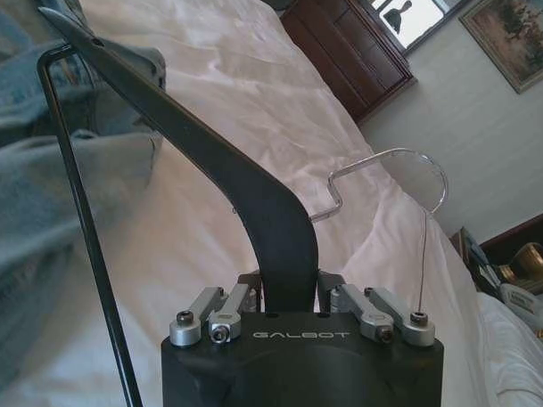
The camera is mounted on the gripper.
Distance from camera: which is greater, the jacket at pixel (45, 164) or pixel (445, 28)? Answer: pixel (445, 28)
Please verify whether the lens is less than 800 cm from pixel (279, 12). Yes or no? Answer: yes
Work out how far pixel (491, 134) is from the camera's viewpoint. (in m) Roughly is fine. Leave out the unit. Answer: 3.04
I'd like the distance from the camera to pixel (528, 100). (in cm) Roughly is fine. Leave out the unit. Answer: 287
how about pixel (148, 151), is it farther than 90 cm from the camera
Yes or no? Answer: no
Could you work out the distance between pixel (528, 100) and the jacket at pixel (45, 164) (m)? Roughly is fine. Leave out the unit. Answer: 3.57
